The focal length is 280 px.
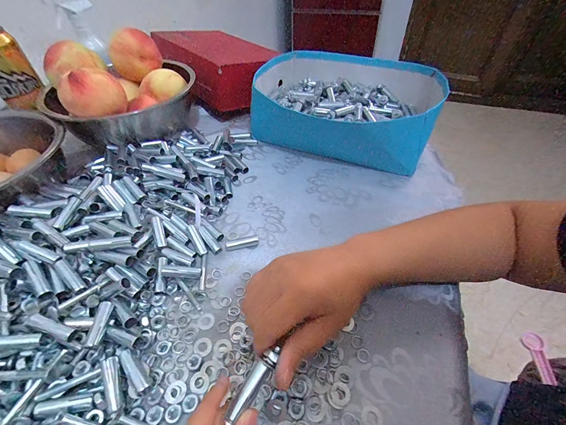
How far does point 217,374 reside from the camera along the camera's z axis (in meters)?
0.238

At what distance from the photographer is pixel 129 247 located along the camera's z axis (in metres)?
0.289

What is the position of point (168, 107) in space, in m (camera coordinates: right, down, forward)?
(-0.189, -0.174, 0.454)

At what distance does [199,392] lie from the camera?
9.04 inches

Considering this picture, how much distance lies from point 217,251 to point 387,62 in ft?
1.549

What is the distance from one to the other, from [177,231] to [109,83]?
0.235 metres

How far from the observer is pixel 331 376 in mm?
235

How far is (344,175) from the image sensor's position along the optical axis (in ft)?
1.395

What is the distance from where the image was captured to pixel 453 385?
23.0 cm

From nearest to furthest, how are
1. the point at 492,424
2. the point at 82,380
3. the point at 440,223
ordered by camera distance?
1. the point at 82,380
2. the point at 440,223
3. the point at 492,424

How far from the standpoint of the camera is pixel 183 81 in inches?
19.03

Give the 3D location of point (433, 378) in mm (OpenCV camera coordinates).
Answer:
(128, 141, 234)

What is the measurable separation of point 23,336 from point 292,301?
0.228 meters

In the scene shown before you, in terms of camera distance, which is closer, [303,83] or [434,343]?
[434,343]

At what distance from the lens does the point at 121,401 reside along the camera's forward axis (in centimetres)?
21.5

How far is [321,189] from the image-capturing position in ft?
1.327

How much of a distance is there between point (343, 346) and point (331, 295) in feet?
0.263

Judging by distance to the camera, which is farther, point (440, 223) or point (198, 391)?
point (440, 223)

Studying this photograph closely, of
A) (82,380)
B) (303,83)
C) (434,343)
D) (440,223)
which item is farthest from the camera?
(303,83)

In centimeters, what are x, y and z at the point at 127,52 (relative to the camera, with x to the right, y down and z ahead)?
(-25.3, -26.0, 44.9)

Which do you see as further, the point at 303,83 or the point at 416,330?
the point at 303,83

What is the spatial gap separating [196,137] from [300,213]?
0.252 m

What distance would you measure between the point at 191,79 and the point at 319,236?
1.185ft
